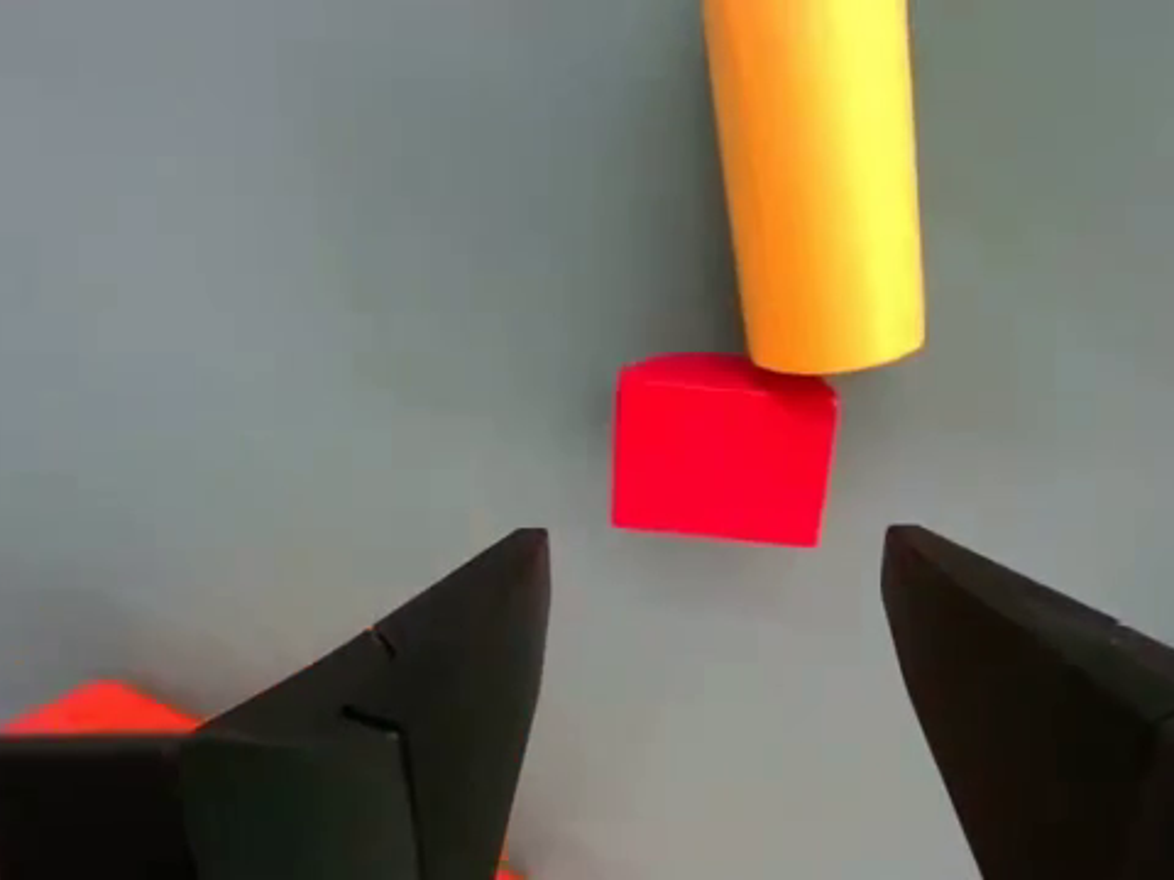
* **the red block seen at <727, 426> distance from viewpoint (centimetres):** 14
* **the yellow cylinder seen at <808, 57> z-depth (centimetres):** 11
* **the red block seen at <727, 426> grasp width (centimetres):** 4
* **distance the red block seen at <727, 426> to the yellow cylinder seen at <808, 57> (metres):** 0.06
